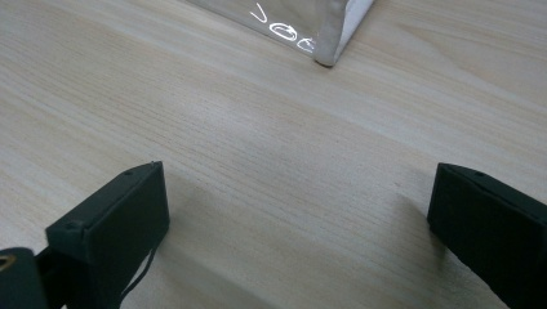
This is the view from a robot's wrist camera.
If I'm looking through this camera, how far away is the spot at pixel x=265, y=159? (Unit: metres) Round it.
approximately 0.11 m

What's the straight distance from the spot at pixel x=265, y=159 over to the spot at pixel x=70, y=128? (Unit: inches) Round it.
approximately 3 in

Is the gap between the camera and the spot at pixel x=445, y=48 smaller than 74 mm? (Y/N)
N

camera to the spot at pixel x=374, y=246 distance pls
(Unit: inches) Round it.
approximately 4 in

